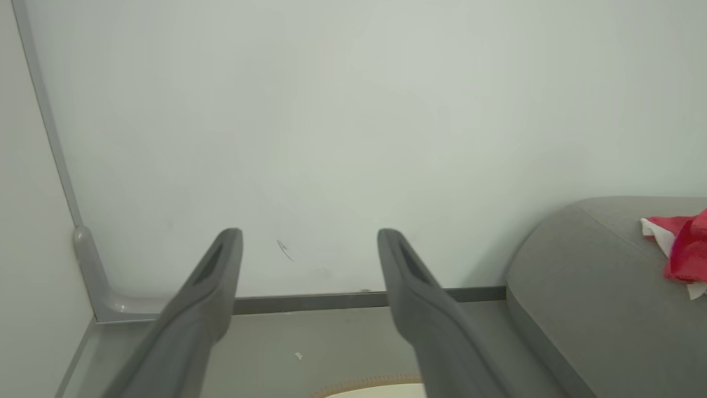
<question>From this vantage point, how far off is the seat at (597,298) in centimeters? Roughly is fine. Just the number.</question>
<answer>58</answer>
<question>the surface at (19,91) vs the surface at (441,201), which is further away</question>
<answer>surface at (441,201)</answer>
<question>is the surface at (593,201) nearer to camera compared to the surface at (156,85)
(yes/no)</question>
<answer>no</answer>
